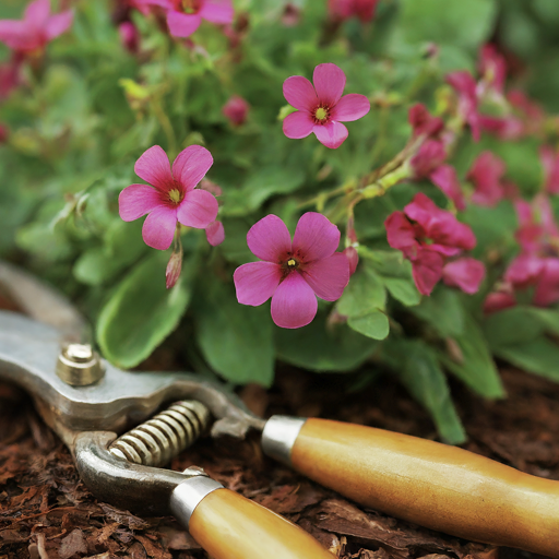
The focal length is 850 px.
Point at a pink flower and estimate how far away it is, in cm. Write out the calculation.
Position in the image: (293, 269)
Edge pixels: (250, 305), (336, 228)
Size in pixels = √((336 - 250)² + (305 - 228)²) = 115 px
Real size ≈ 3.4 cm
Depth = focal length × real size / size in pixels = 850 × 3.4 / 115 = 25.1 cm
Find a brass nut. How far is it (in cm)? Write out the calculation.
Position in the image: (80, 365)
Edge pixels: (58, 356), (104, 375)
Size in pixels = √((104 - 58)² + (375 - 356)²) = 50 px
Real size ≈ 1.6 cm
Depth = focal length × real size / size in pixels = 850 × 1.6 / 50 = 27.2 cm
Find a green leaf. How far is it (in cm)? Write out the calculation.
Position in the image: (143, 311)
Edge pixels: (109, 360), (190, 257)
Size in pixels = √((190 - 109)² + (360 - 257)²) = 131 px
Real size ≈ 4.8 cm
Depth = focal length × real size / size in pixels = 850 × 4.8 / 131 = 31.1 cm
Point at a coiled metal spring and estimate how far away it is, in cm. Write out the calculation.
Position in the image: (163, 435)
Edge pixels: (118, 456), (209, 411)
Size in pixels = √((209 - 118)² + (456 - 411)²) = 102 px
Real size ≈ 3.2 cm
Depth = focal length × real size / size in pixels = 850 × 3.2 / 102 = 26.7 cm
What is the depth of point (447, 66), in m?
0.38
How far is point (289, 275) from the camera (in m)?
0.25
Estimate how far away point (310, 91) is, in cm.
25.3
